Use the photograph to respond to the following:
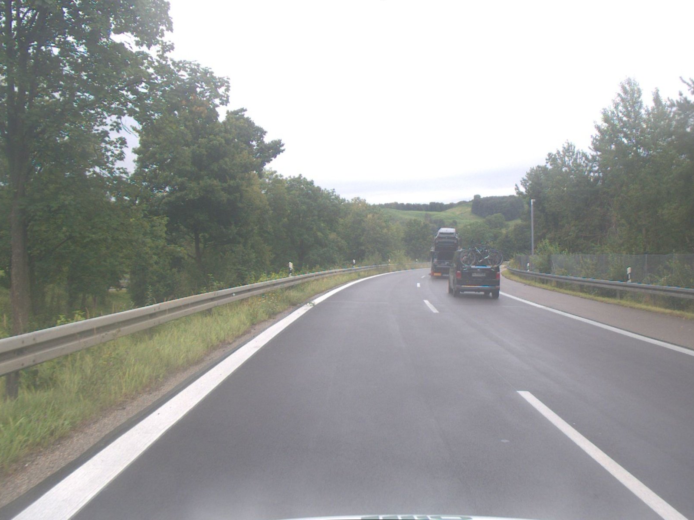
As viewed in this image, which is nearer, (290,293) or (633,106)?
(290,293)

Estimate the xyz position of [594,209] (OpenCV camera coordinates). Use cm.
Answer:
(1988, -386, 5536)

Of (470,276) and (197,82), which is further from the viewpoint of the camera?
(470,276)

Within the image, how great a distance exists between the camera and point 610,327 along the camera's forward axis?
16.9m

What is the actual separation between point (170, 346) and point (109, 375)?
7.40 ft

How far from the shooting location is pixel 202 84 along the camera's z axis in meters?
16.8

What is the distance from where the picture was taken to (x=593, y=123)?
115ft

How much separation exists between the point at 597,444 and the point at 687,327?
13.0 m

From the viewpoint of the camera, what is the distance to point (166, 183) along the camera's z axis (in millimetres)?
28110

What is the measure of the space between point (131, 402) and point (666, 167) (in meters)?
30.6

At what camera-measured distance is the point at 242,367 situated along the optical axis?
9.80 meters

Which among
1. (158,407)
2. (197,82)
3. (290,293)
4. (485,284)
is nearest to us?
(158,407)

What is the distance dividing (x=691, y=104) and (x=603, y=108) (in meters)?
7.71

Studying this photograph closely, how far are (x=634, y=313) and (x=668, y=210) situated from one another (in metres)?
10.4

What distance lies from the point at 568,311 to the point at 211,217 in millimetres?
15575

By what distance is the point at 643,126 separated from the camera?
3488cm

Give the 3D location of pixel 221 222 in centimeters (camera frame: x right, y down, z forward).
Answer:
(-538, -153, 3036)

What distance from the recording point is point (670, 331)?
16.1 metres

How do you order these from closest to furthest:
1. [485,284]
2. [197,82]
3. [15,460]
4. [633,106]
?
[15,460] < [197,82] < [485,284] < [633,106]

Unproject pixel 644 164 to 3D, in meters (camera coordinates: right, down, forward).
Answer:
(15.10, -4.64, 34.92)

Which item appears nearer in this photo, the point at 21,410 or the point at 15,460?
the point at 15,460

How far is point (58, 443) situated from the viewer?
5.59 m

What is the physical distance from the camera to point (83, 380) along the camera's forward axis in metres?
6.91
